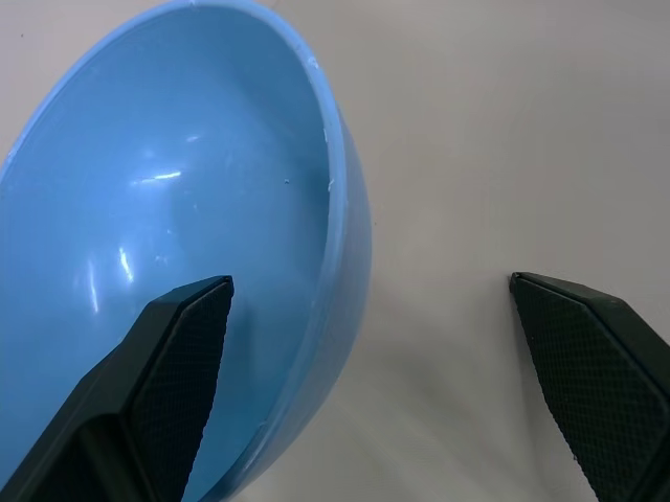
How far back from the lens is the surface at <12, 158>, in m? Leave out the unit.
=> 0.128
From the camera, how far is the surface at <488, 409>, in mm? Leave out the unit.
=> 97
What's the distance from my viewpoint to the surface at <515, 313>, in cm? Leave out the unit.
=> 10.0
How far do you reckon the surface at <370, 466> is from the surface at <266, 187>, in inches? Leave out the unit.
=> 3.4
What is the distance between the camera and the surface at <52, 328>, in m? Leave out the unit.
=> 0.137
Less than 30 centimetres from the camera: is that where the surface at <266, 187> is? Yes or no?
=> Yes
